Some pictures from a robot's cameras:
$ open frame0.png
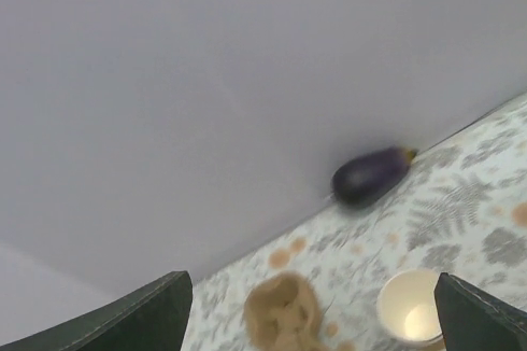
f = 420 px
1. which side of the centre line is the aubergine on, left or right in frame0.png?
right
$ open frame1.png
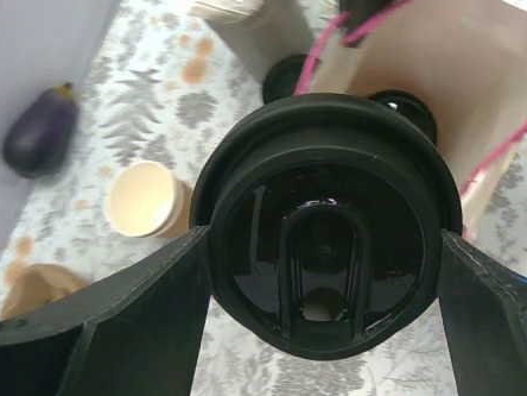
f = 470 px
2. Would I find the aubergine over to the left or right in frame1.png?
left
